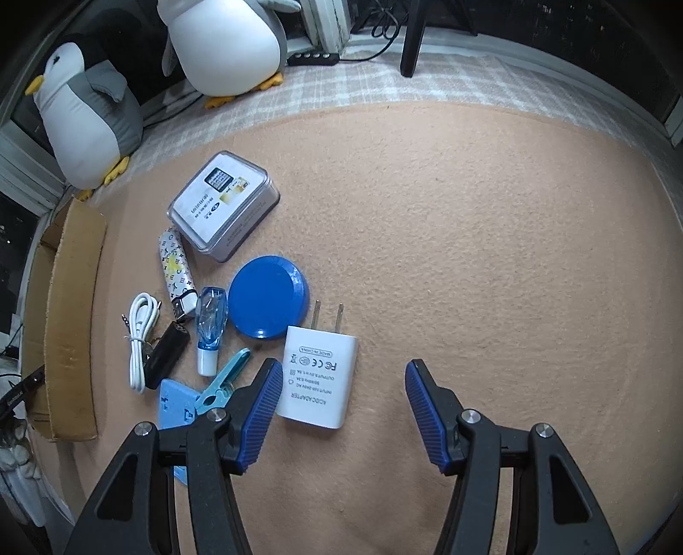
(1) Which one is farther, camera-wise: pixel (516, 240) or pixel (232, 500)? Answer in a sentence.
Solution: The farther one is pixel (516, 240).
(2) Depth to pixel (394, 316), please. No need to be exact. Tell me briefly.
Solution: Roughly 6 inches.
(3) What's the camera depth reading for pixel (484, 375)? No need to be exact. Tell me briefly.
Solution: 5 inches or so.
